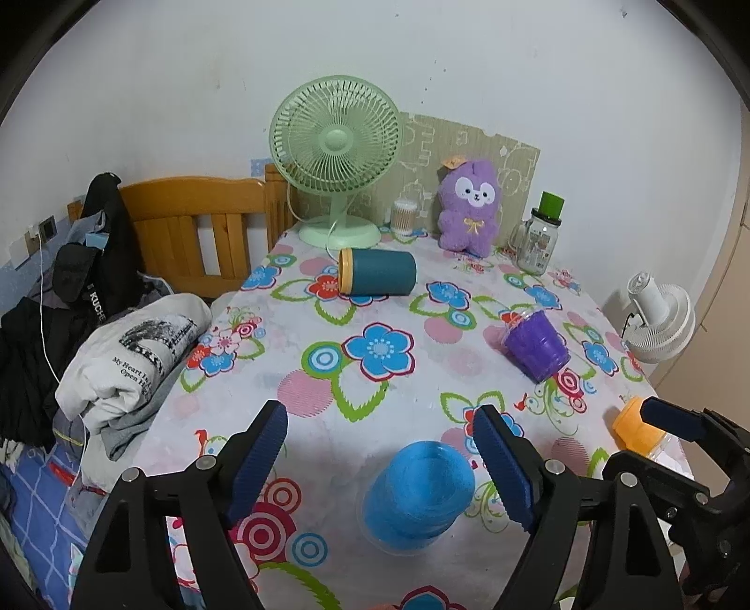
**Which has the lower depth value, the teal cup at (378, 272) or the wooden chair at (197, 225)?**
The teal cup.

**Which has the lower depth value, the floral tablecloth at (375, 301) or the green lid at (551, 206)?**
The floral tablecloth.

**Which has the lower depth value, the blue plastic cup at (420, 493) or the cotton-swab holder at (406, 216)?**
The blue plastic cup.

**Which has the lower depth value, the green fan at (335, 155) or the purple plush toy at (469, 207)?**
The green fan.

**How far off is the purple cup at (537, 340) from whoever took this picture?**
Approx. 30.3 cm.

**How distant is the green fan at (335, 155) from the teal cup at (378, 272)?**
Approx. 20.3 cm.

